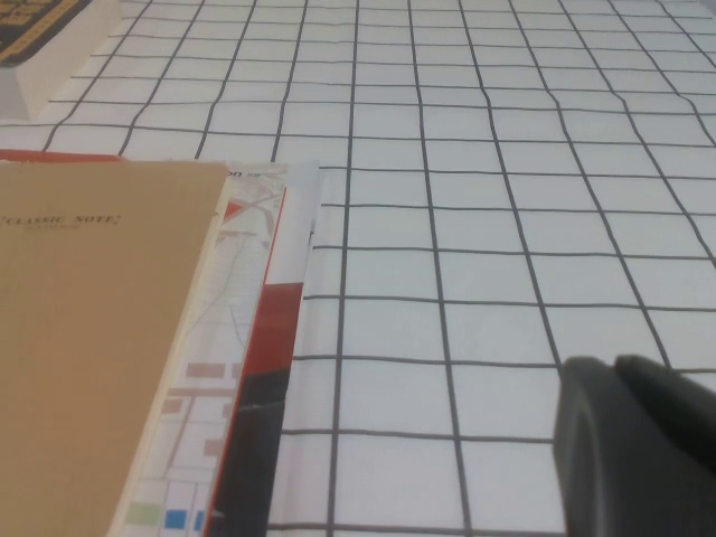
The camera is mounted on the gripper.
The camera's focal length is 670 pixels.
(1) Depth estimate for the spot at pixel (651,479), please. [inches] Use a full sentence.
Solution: The spot at pixel (651,479) appears at a camera distance of 2.7 in.
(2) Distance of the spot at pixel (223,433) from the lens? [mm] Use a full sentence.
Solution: Along the camera's viewing axis, the spot at pixel (223,433) is 254 mm out.
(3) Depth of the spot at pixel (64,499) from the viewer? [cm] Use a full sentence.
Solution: The distance between the lens and the spot at pixel (64,499) is 22.4 cm.
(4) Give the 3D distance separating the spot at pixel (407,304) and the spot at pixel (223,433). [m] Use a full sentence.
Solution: In the real scene, the spot at pixel (407,304) and the spot at pixel (223,433) are separated by 0.107 m, point to point.
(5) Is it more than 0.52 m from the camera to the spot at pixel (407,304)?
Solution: no
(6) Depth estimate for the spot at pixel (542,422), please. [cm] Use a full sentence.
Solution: The distance from the camera to the spot at pixel (542,422) is 26.6 cm.
